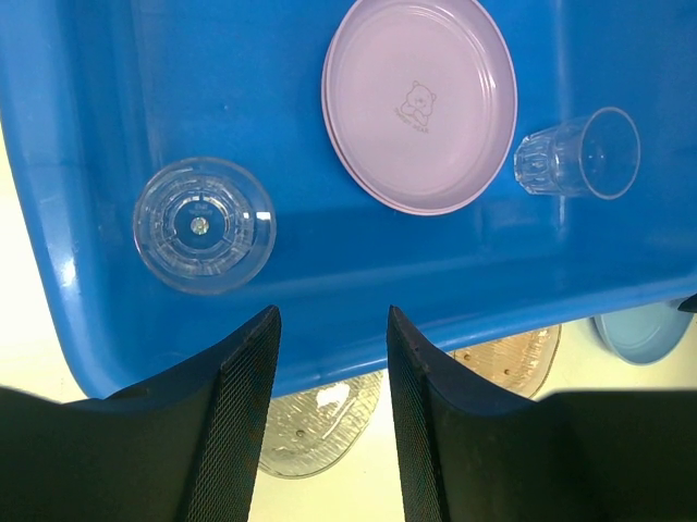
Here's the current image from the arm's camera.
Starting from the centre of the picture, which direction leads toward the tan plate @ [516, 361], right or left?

right

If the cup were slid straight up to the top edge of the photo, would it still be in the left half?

no

